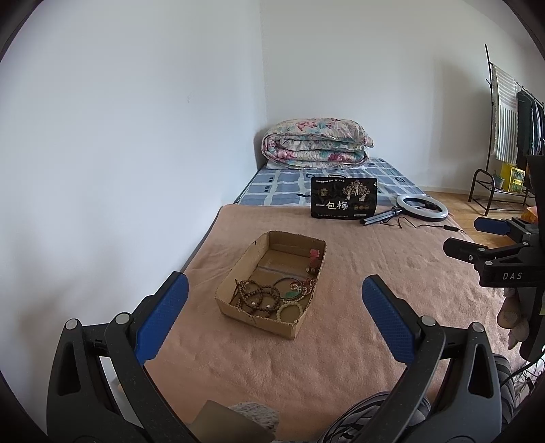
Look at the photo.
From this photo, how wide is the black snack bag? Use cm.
15

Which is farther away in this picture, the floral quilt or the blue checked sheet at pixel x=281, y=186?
floral quilt

